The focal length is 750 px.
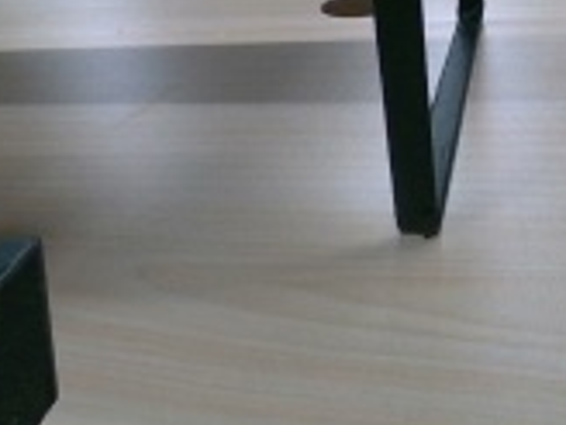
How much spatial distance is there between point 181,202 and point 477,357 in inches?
5.19

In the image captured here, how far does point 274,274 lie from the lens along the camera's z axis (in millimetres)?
235

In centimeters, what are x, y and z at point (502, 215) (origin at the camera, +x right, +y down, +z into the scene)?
(7.3, 0.1, 24.9)

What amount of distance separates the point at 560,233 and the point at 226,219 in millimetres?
113

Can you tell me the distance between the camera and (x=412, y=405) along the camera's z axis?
18.2cm

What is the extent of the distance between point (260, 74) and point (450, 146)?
13.3 cm

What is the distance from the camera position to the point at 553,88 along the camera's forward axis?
33.3cm

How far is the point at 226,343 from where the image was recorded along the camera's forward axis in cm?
20.9

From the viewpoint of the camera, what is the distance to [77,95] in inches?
15.30

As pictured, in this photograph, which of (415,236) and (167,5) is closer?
(415,236)

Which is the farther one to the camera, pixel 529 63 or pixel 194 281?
pixel 529 63

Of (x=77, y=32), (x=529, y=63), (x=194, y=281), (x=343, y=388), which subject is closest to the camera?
(x=343, y=388)

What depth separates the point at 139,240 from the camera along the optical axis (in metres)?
0.261

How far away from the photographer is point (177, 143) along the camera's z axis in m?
0.326

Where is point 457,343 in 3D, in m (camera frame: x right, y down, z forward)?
(0.046, 0.035, 0.199)

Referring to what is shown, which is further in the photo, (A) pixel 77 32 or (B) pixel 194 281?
(A) pixel 77 32

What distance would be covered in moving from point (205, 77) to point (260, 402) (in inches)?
9.36

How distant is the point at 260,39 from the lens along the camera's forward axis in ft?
1.428

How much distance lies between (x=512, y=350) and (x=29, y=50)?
374mm

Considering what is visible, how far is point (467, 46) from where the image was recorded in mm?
379

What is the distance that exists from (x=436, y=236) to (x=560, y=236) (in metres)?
0.039

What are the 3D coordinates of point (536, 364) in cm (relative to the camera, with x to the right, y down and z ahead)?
(6.4, 3.9, 18.9)

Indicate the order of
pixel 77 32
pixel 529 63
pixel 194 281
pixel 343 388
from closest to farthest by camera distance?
1. pixel 343 388
2. pixel 194 281
3. pixel 529 63
4. pixel 77 32
